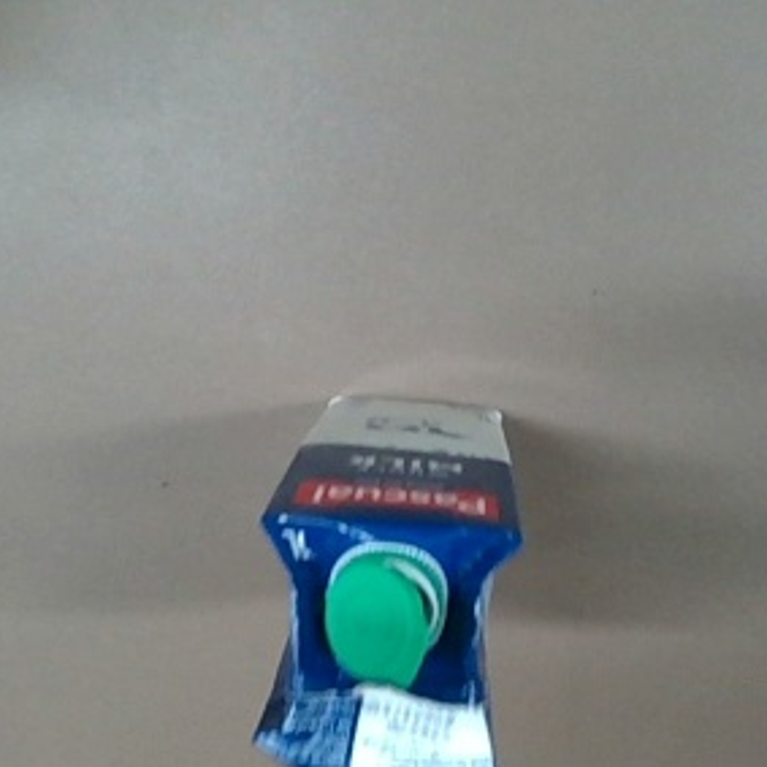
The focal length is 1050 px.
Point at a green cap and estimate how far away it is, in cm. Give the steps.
Pixel: (388, 586)
Opposite edges: (374, 680), (393, 546)
Size in the image = √((393 − 374)² + (680 − 546)²) = 135 px
Physical size ≈ 3.4 cm
Distance from the camera = focal length × physical size ÷ size in the image = 1050 × 3.4 ÷ 135 = 26.4 cm
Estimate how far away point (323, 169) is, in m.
0.439
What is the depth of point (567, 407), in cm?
45.9
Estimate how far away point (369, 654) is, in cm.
26.6
